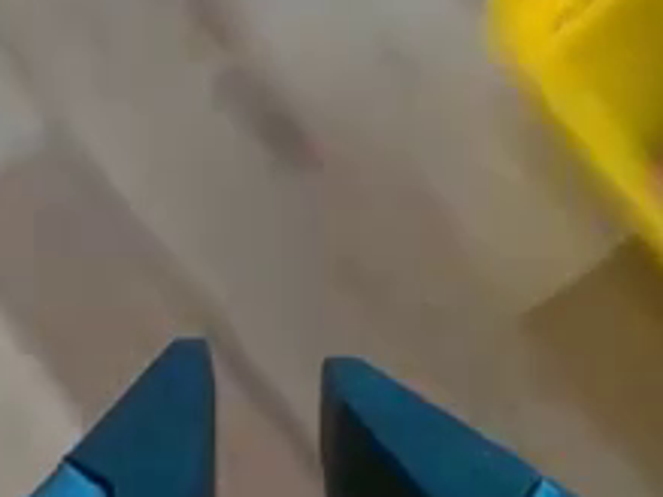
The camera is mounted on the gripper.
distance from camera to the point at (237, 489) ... 23.4 cm
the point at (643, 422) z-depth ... 23.0 cm
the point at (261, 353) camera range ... 23.2 cm
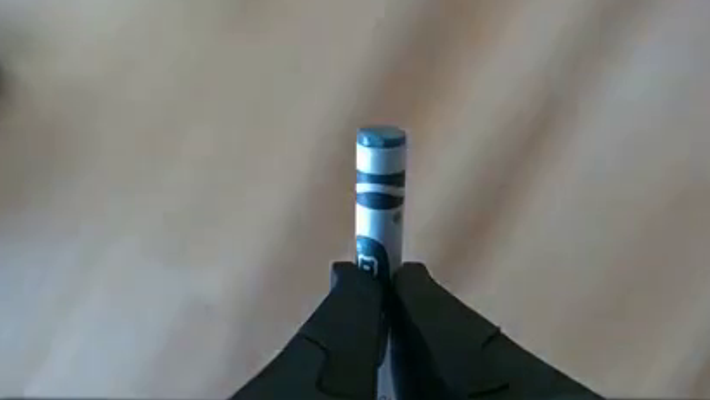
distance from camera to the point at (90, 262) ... 28.0 cm
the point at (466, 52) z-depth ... 23.9 cm
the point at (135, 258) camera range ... 27.4 cm
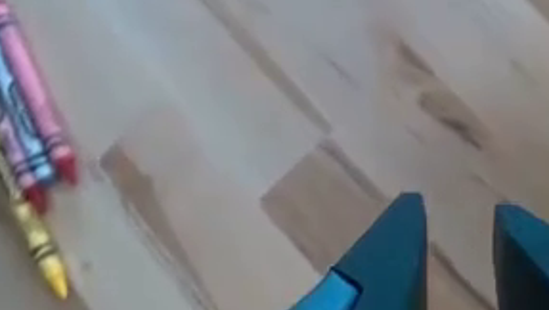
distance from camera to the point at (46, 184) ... 29.9 cm
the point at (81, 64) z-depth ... 29.7 cm
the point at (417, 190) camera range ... 23.5 cm
